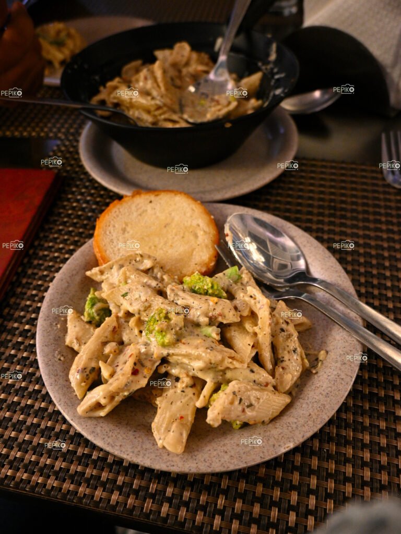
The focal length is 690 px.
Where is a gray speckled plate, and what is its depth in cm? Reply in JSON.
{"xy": [202, 436], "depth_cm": 37.3}
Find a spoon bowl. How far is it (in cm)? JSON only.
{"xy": [264, 249], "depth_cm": 45.0}
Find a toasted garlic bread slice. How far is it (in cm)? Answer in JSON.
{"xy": [158, 231], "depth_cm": 47.4}
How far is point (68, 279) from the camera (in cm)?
43.9
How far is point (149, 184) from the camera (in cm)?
53.4
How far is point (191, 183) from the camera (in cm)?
53.3
